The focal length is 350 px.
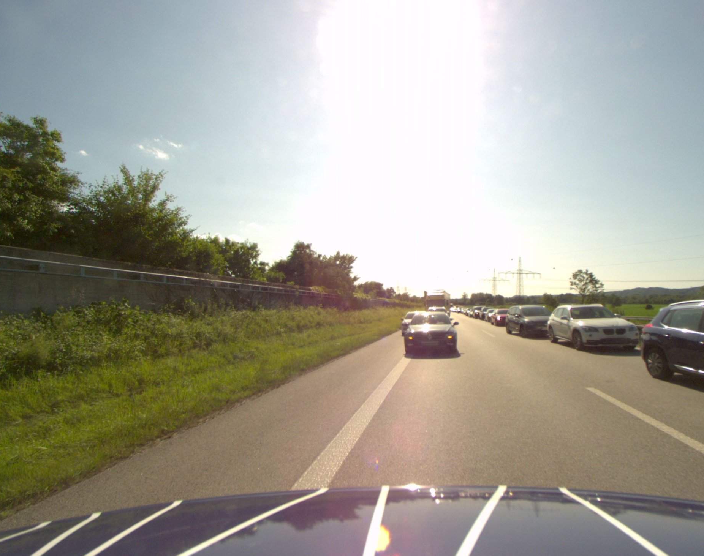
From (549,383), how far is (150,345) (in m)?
9.75

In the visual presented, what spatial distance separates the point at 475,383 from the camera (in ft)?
23.2

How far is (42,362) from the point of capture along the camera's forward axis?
6.70m

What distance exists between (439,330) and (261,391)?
6.50 metres

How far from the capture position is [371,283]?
56.6 meters

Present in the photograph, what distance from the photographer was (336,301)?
2866 cm

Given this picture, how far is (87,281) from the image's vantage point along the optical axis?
9.42 m

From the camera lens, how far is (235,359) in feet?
36.1

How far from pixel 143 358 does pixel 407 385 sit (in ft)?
21.5

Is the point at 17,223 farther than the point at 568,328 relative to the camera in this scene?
No

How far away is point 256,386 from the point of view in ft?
25.0

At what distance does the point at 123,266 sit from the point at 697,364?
14.8 meters

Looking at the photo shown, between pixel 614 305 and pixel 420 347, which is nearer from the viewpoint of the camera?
pixel 420 347

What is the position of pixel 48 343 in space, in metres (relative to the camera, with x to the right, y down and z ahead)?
(-6.01, 1.35, 7.46)

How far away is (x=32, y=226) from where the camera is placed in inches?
384

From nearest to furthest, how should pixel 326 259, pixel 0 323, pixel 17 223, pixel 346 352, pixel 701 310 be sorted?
1. pixel 701 310
2. pixel 0 323
3. pixel 17 223
4. pixel 346 352
5. pixel 326 259

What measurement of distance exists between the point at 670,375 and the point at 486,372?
364cm

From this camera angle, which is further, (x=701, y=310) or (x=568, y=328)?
(x=568, y=328)

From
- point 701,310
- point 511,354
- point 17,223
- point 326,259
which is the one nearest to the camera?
point 701,310

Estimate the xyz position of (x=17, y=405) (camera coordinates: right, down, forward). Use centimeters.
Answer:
(-522, 204, 582)

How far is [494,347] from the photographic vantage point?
520 inches

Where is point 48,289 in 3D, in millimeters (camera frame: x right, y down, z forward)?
(-6762, 321, 8559)

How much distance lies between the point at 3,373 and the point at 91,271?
12.6ft
